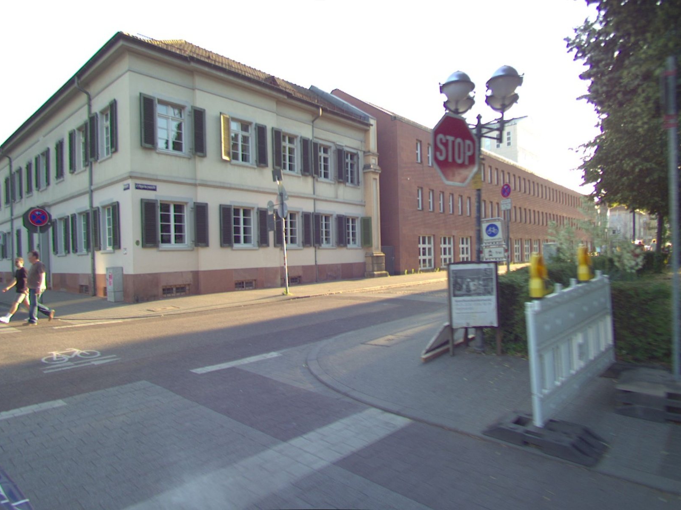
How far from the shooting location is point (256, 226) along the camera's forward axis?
17619 millimetres

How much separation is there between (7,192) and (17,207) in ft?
9.81

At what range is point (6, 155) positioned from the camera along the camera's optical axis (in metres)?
25.9

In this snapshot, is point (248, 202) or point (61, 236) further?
point (61, 236)

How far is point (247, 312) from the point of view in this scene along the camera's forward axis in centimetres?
1117

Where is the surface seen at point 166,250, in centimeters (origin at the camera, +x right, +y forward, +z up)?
(-612, 1467, 16)

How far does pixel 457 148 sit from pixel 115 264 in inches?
523

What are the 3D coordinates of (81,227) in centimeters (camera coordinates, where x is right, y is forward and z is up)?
(-1093, 1751, 112)

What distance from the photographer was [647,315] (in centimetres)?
496

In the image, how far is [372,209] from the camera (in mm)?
23742

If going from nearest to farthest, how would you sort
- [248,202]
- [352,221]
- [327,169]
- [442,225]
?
[248,202], [352,221], [327,169], [442,225]

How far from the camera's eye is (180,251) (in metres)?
15.1

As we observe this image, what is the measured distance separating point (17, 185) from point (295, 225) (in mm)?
18324

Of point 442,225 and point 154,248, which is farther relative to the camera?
point 442,225

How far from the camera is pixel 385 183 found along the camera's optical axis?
26.4 meters

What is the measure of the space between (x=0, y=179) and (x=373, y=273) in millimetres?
26089

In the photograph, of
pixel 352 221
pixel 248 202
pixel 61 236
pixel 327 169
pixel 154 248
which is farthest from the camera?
pixel 327 169

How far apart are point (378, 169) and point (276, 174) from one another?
9.77 meters

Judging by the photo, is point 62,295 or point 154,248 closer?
point 154,248

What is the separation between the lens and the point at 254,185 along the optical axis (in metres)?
17.5

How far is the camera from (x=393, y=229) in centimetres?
2602

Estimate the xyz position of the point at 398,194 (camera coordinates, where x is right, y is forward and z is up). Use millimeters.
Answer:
(3472, 25796, 3526)

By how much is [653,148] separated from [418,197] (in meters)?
13.4
